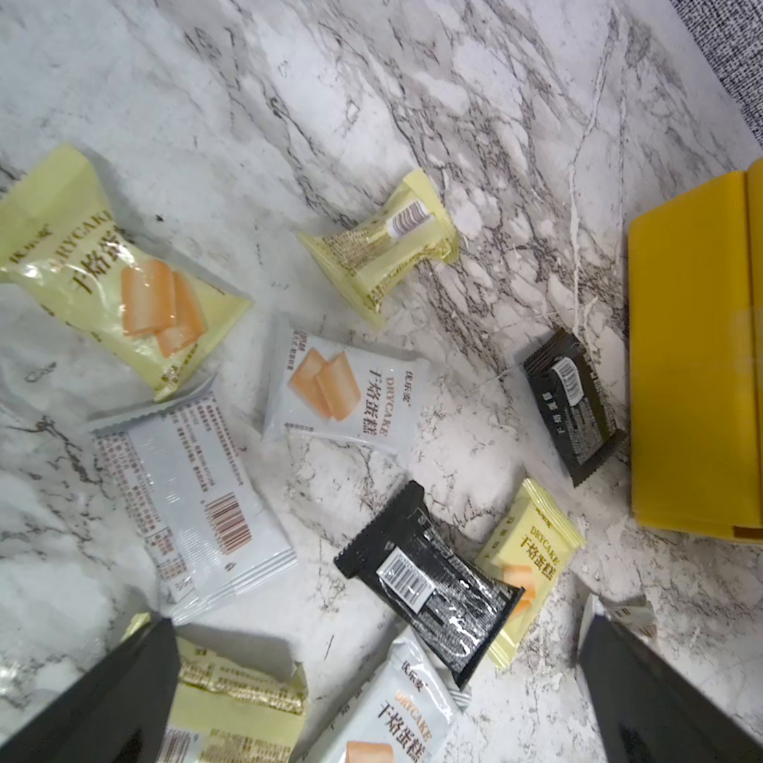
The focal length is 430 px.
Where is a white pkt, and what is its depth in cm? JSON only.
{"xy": [215, 541], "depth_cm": 16.8}
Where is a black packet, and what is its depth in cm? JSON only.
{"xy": [457, 605], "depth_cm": 20.6}
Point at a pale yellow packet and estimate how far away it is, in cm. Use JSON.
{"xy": [46, 241], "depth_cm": 13.9}
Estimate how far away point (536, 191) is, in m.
0.288
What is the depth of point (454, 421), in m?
0.242
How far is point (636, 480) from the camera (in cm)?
29.2
